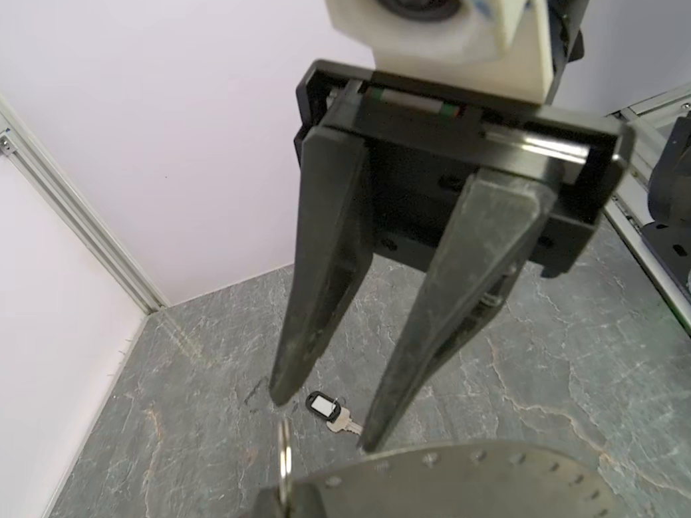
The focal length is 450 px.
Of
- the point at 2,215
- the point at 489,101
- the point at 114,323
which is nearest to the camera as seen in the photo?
the point at 489,101

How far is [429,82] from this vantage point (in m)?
0.14

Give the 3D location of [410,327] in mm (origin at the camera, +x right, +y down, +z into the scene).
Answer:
(16, 17, 124)

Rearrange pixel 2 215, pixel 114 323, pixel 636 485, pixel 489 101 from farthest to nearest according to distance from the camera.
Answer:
pixel 114 323 > pixel 2 215 > pixel 636 485 > pixel 489 101

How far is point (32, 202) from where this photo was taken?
676 millimetres

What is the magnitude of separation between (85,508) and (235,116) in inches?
20.94

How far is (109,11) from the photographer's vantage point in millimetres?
560

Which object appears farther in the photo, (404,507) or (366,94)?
(366,94)

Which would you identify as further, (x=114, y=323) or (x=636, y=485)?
(x=114, y=323)

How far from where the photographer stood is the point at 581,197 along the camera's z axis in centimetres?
14.0

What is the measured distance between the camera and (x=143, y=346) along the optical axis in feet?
2.44

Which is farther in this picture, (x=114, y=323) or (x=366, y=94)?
(x=114, y=323)

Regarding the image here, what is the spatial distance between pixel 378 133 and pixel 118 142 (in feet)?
2.19

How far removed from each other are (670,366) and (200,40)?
0.60m

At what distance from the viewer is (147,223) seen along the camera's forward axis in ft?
2.48

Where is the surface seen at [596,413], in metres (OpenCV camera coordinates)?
(0.191, 0.113, 0.386)

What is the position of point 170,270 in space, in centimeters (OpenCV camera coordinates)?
(-34.0, 2.1, 82.0)

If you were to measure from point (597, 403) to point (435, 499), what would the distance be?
323mm

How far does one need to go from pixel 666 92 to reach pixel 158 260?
2.637 feet

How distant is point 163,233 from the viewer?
768 mm

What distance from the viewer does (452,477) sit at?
0.385 feet

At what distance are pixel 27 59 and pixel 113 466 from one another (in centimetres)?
56.0

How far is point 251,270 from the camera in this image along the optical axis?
0.81 metres
